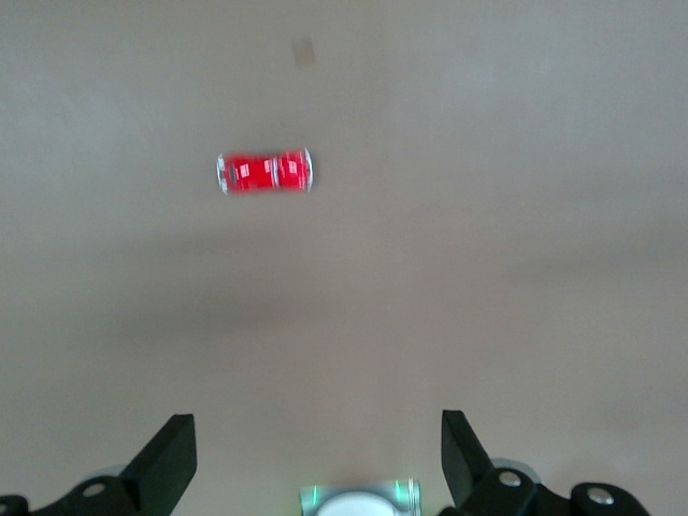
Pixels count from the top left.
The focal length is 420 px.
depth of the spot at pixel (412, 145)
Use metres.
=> 0.516 m.
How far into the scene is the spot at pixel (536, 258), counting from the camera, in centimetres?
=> 55.7 cm.
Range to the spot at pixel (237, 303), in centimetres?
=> 57.5 cm.
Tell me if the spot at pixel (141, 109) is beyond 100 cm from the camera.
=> No.
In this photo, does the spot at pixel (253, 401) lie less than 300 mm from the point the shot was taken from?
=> No.
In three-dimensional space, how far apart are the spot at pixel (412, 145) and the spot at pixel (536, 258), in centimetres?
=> 22.7 cm.
